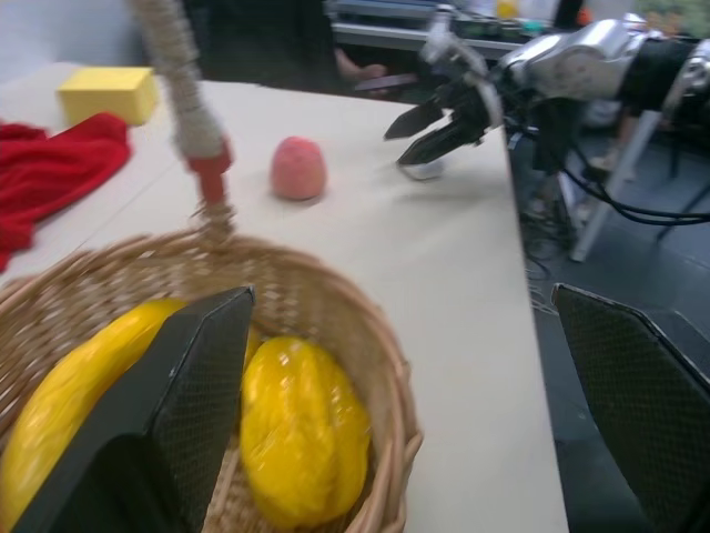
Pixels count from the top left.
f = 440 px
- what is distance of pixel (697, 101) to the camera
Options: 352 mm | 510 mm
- 352 mm
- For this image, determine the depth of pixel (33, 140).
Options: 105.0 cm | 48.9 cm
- 48.9 cm
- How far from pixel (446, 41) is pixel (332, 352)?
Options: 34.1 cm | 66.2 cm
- 34.1 cm
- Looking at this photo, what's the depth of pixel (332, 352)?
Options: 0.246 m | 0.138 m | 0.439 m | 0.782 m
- 0.246 m
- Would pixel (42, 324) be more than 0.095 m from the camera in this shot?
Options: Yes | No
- Yes
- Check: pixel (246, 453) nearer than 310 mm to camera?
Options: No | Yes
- Yes
